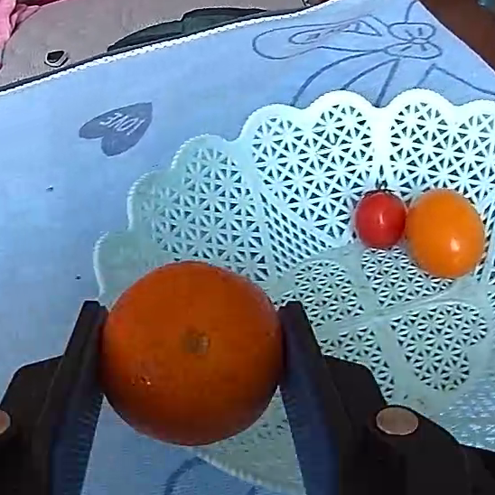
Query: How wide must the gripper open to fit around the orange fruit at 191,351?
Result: Maybe 3.5 centimetres.
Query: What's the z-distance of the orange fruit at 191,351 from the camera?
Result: I'd estimate 9.8 centimetres.
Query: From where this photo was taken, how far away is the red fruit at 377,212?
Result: It's roughly 24.7 centimetres from the lens.
